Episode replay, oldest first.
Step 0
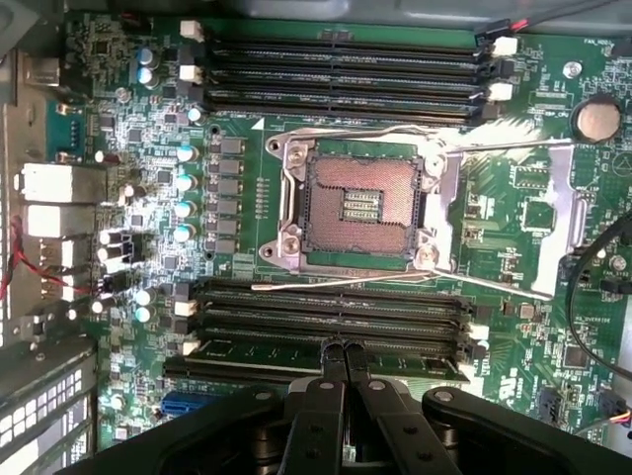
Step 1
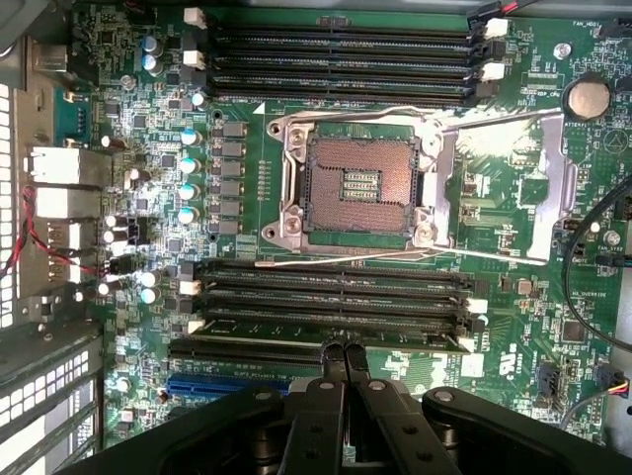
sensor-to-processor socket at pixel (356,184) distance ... 20.7 cm.
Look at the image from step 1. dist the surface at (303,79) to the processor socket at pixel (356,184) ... 6.1 cm.
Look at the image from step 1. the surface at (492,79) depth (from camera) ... 18.7 cm.
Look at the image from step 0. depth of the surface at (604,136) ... 18.9 cm.
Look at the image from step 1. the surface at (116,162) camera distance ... 21.5 cm.
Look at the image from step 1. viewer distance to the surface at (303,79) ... 20.4 cm.
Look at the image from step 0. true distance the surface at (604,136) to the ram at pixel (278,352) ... 19.3 cm.
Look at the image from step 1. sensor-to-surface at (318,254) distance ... 21.2 cm.
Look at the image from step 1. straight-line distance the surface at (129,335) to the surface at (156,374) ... 2.8 cm.
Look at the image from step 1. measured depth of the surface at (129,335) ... 22.3 cm.
